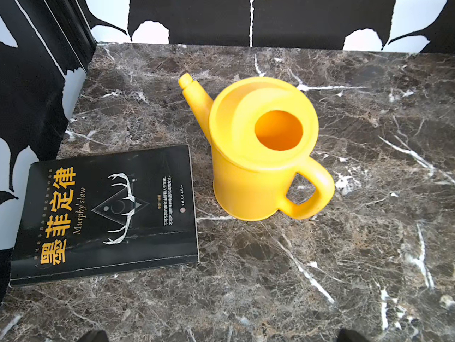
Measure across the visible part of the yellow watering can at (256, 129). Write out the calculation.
Physical size ≈ 14.2 cm
Edge pixels: (241, 80), (284, 213)
Size in pixels = sqrt((284 - 241)^2 + (213 - 80)^2) = 140 px
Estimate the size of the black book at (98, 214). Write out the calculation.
Physical size ≈ 20.6 cm
Edge pixels: (20, 224), (194, 203)
Size in pixels = sqrt((194 - 20)^2 + (224 - 203)^2) = 175 px
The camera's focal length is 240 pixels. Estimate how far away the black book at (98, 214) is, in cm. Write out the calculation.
Depth = focal length * physical size / size in pixels = 240 * 20.6 / 175 = 28.3 cm
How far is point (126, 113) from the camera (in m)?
0.363
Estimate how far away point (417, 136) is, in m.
0.336
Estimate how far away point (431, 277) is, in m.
0.266
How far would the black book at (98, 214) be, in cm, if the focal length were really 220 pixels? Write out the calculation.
Depth = focal length * physical size / size in pixels = 220 * 20.6 / 175 = 25.9 cm
